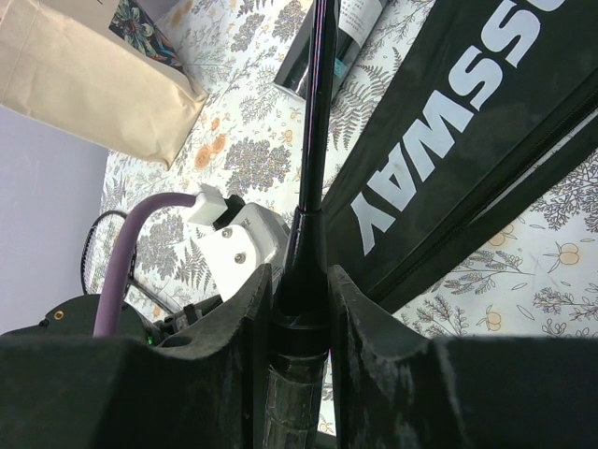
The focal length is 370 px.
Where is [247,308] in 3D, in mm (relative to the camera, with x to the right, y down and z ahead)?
(-15, 21, 98)

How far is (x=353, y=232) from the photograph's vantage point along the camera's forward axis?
0.36m

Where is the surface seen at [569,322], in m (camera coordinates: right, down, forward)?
(0.179, 0.063, 0.242)

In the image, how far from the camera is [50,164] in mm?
771

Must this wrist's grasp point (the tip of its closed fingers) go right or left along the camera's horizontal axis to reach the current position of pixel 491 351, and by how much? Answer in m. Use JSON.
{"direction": "right", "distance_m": 0.019}

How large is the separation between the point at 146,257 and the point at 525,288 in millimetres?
561

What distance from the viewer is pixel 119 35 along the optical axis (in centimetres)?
52.6

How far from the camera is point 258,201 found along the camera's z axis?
0.46 meters

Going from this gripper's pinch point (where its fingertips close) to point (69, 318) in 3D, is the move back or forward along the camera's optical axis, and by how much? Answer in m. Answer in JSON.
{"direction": "forward", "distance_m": 0.044}

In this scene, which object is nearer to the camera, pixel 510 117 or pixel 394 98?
pixel 510 117

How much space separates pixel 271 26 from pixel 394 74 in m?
0.24

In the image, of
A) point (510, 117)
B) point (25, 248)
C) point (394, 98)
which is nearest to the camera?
point (510, 117)

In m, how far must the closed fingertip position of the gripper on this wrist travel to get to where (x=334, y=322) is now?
0.04

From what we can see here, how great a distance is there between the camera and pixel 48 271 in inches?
29.51

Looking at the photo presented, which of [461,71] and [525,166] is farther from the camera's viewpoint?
[461,71]

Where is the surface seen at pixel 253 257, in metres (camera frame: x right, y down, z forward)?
(-0.025, 0.015, 0.187)

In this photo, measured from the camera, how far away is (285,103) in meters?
0.46

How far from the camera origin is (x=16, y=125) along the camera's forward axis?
2.404 ft

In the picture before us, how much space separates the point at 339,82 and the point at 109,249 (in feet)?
1.87

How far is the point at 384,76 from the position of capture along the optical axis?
37.4 cm

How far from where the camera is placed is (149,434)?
0.128 ft

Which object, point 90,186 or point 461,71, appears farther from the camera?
point 90,186

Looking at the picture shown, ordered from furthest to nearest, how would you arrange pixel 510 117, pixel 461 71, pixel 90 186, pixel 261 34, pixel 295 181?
1. pixel 90 186
2. pixel 261 34
3. pixel 295 181
4. pixel 461 71
5. pixel 510 117

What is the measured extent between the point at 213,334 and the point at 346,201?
1.007 ft

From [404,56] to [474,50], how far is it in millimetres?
70

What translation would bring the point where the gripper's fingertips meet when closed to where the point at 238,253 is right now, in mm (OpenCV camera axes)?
(-32, -7, 42)

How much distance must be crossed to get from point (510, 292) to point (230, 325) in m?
0.25
